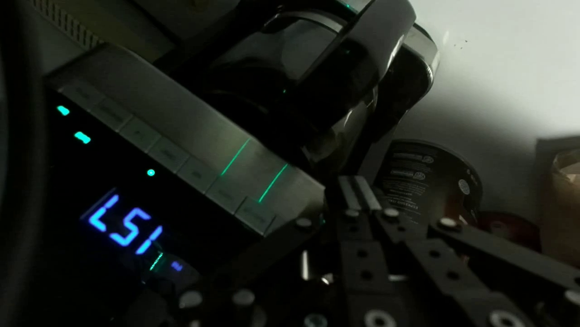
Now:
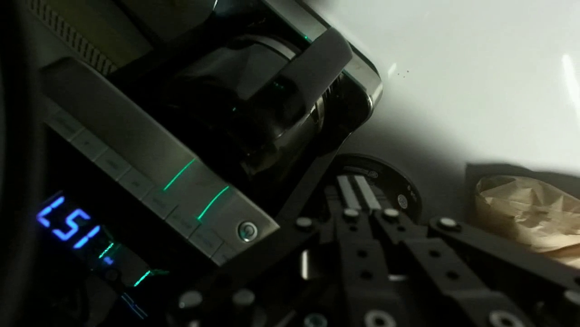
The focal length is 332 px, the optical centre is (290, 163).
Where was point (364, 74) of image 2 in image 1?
[419, 42]
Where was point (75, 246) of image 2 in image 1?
[137, 251]
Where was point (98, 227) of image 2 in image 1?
[160, 228]
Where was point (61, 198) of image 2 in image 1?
[115, 196]
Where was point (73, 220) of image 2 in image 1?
[131, 221]
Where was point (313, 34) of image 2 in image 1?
[360, 5]
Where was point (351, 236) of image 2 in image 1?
on the gripper
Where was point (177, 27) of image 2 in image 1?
[199, 25]
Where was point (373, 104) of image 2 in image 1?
[433, 75]
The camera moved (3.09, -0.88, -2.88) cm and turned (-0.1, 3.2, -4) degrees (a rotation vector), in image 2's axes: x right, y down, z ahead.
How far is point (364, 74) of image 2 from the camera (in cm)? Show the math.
Same point in image 1: (419, 42)
Lens distortion: small
Without the rotation = (419, 42) rotated by (0.1, -3.2, 4) degrees = (406, 52)
Disparity in x = 406 - 364 = 42 px
Pixels from centre = 406 - 290 = 116 px
Depth = (focal length * move right - pixels from centre * move ahead) / disparity = (332 * 3.09 - 116 * (-2.88)) / 42 = (1025.88 - (-334.08)) / 42 = 1359.96 / 42 = 32.4 cm
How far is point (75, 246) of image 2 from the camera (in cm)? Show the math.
Same point in image 1: (137, 251)
Lens distortion: small
Without the rotation = (137, 251) rotated by (0.1, -3.2, 4) degrees = (108, 241)
Disparity in x = 108 - 75 = 33 px
Pixels from centre = 108 - 290 = -182 px
Depth = (focal length * move right - pixels from centre * move ahead) / disparity = (332 * 3.09 - (-182) * (-2.88)) / 33 = (1025.88 - 524.16) / 33 = 501.72 / 33 = 15.2 cm
